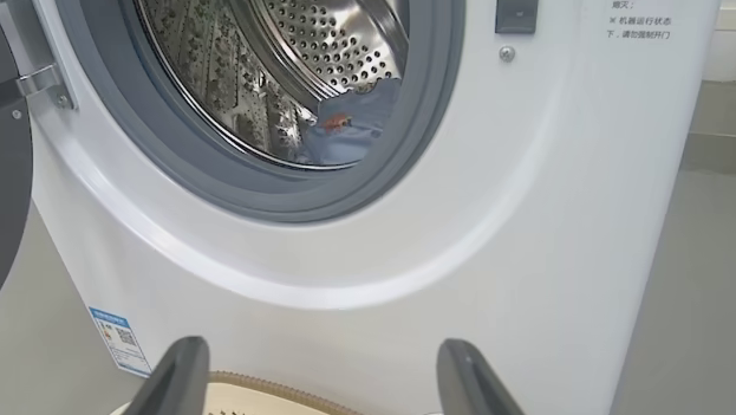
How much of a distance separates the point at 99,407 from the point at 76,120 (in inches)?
14.57

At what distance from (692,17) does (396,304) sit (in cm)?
25.8

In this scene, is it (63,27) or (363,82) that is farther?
(363,82)

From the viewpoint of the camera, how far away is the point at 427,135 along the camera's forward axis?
0.38m

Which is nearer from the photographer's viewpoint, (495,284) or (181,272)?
(495,284)

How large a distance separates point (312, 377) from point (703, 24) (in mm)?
406

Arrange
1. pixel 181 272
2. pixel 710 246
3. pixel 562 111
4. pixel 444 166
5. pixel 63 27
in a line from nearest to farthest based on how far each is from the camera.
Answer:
pixel 562 111, pixel 444 166, pixel 63 27, pixel 181 272, pixel 710 246

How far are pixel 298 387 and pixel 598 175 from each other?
0.35 metres

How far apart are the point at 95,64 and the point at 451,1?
297 mm

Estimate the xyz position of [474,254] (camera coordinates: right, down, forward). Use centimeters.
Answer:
(6.8, 3.2, 39.2)

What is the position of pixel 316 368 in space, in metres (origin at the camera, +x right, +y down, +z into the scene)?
(-0.050, 0.150, 0.524)

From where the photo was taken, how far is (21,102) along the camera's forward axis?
0.45 meters

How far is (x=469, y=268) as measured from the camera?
399 mm

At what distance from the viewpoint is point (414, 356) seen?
464 mm

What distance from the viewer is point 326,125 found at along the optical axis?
570 mm

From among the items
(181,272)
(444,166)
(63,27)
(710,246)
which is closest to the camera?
(444,166)

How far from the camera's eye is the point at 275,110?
638 mm

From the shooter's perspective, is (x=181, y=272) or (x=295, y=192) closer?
(x=295, y=192)

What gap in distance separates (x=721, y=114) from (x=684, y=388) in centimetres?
53.1

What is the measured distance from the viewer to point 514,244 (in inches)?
14.74

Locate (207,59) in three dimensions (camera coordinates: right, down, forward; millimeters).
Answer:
(-179, -161, 633)

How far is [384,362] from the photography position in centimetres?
48.3

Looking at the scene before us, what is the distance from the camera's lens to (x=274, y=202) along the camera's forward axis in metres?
0.46
